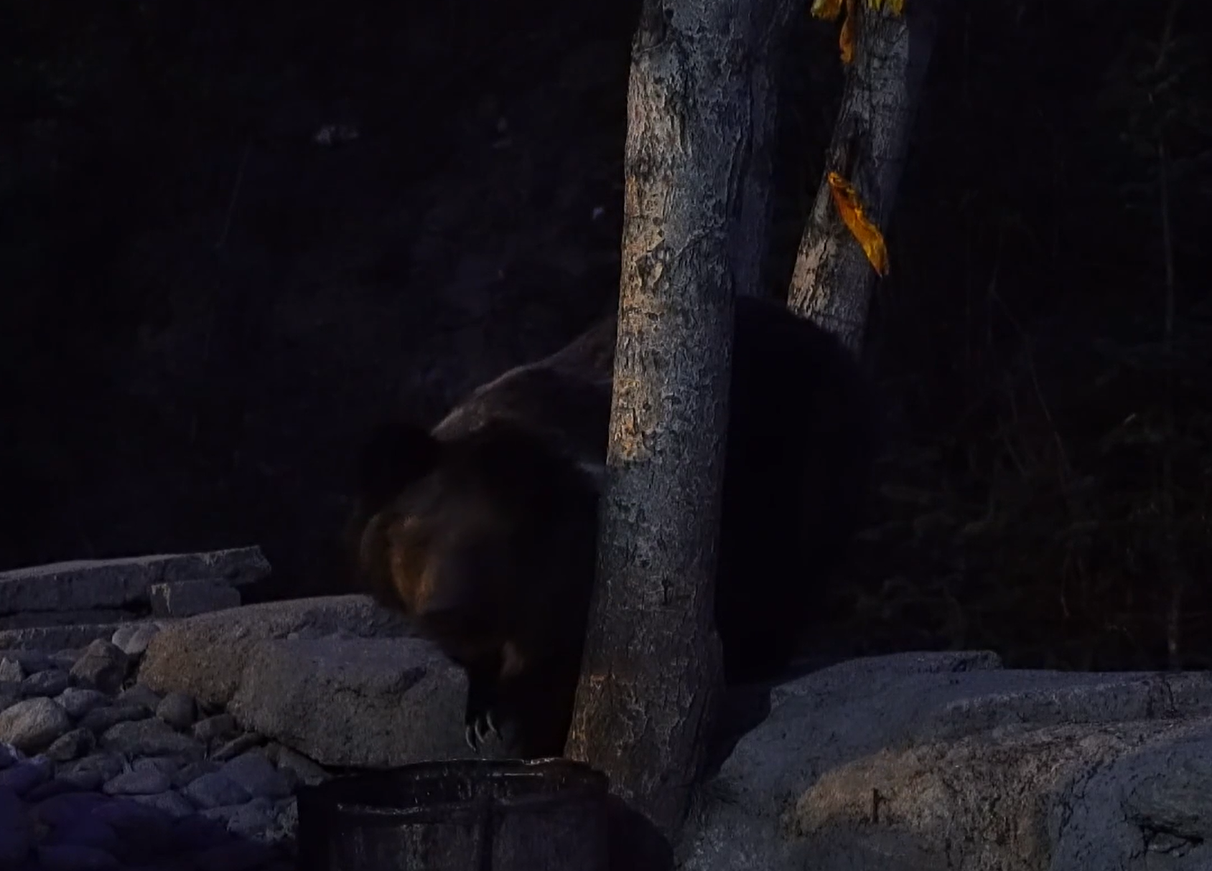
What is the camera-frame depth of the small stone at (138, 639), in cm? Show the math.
Edges: (114, 631), (158, 631)
Physical size across the line of sight ≈ 12.7 cm
Apparent size = 158 - 114 = 44 px
Focal length ≈ 1690 px
Distance from the camera = focal length * physical size / apparent size = 1690 * 12.7 / 44 = 487.8 cm
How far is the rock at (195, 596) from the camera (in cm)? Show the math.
Edges: (150, 603), (239, 592)
Physical size across the line of sight ≈ 29.8 cm
Apparent size = sqrt((239 - 150)^2 + (603 - 592)^2) = 90 px
Distance from the camera = focal length * physical size / apparent size = 1690 * 29.8 / 90 = 559.6 cm
